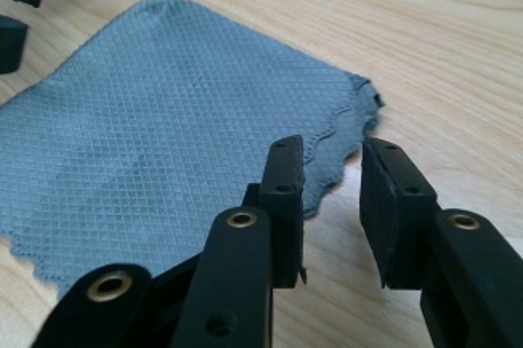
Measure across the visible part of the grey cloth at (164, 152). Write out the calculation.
Actual span ≈ 12.7 cm
Endpoints: (25, 257), (299, 52)
Span in the image = sqrt((299 - 25)^2 + (257 - 52)^2) = 342 px
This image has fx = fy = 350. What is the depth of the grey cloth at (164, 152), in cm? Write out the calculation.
Depth = focal length * actual span / span in the image = 350 * 12.7 / 342 = 13.0 cm
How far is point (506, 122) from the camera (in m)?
0.133
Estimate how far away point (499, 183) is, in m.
0.121
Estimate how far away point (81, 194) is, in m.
0.127
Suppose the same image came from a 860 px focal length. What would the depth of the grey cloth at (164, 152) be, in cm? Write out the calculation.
Depth = focal length * actual span / span in the image = 860 * 12.7 / 342 = 31.9 cm
